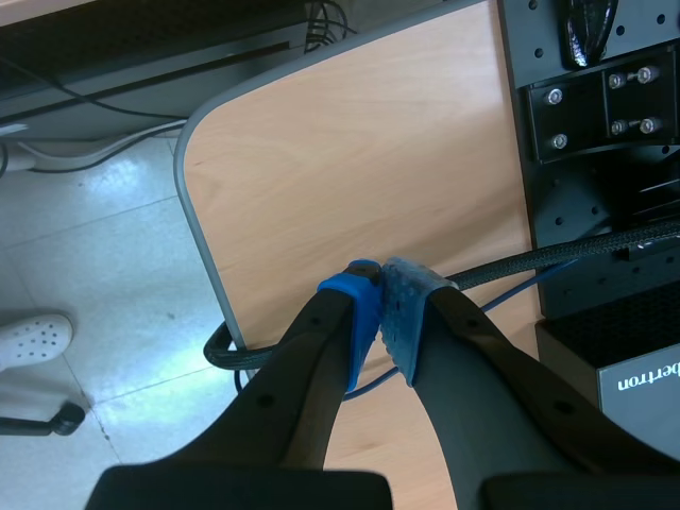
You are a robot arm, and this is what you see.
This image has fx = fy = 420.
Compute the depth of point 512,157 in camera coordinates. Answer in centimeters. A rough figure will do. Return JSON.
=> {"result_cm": 31}
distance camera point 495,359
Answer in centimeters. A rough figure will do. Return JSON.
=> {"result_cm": 8}
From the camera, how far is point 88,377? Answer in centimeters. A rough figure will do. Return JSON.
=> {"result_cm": 111}
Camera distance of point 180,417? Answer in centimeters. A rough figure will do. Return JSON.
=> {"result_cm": 118}
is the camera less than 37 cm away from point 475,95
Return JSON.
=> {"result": true}
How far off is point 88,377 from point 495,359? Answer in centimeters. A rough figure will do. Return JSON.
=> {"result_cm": 129}
